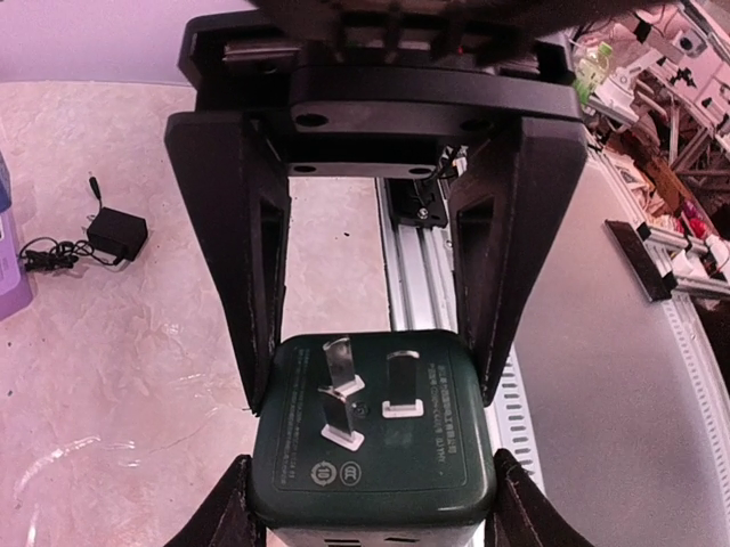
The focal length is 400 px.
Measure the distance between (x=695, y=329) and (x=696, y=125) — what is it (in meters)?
3.618

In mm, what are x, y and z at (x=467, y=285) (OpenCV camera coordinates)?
(31, 3, 122)

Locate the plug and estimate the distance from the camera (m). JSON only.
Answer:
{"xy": [371, 446], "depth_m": 0.083}

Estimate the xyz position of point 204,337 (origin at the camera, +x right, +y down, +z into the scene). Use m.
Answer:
(-0.131, 0.052, 0.308)

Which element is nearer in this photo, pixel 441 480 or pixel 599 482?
pixel 441 480

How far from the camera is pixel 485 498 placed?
0.073 metres

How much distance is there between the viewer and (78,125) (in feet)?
1.329

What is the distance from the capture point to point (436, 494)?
74 millimetres

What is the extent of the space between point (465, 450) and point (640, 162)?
139.32 inches

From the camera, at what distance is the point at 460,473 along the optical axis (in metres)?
0.077

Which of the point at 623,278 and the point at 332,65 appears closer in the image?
the point at 332,65

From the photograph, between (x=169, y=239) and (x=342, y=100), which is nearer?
(x=342, y=100)

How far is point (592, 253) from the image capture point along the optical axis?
1.760 feet

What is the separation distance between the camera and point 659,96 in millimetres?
2807

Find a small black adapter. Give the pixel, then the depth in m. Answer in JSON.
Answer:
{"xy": [115, 234], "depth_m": 0.310}

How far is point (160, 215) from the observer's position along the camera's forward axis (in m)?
0.365

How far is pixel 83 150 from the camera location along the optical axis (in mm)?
384

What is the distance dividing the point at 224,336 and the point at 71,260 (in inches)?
6.14

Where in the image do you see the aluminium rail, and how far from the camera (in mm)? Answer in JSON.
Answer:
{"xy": [416, 286], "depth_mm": 401}

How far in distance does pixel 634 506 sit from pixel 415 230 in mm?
400
